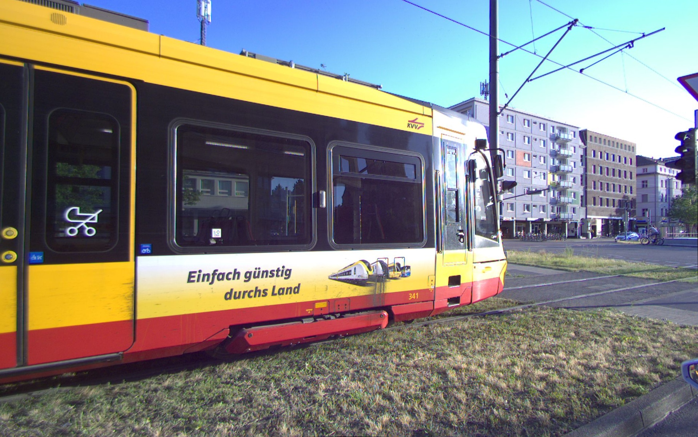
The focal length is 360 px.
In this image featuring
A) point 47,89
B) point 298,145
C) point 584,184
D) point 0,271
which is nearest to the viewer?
point 0,271

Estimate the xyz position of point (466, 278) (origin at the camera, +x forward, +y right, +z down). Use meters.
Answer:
(5.70, 1.84, 0.88)

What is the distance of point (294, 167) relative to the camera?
4016mm

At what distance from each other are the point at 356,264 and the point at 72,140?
418 cm

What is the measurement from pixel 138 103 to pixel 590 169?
8645cm

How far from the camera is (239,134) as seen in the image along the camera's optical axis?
3.78 meters

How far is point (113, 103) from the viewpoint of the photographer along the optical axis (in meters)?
3.24

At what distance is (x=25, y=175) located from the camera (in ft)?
9.42

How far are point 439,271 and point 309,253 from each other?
2.13 meters

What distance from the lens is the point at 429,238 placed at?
5.12 meters

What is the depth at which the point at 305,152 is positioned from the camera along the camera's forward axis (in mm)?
4124

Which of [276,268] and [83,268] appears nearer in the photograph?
[83,268]

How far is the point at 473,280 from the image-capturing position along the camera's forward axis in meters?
5.80

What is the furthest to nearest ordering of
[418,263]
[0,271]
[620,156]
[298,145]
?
[620,156], [418,263], [298,145], [0,271]

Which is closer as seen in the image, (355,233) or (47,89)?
(47,89)

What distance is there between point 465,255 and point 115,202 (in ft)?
15.4

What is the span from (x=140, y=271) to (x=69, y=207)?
2.44ft

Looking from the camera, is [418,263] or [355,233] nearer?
[355,233]

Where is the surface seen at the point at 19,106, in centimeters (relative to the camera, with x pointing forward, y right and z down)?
(279, -259, -86)

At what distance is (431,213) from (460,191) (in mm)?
893

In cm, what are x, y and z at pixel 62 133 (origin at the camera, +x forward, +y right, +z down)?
(469, -379, -110)

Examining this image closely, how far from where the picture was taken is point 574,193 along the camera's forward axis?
6915cm

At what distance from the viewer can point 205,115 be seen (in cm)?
349
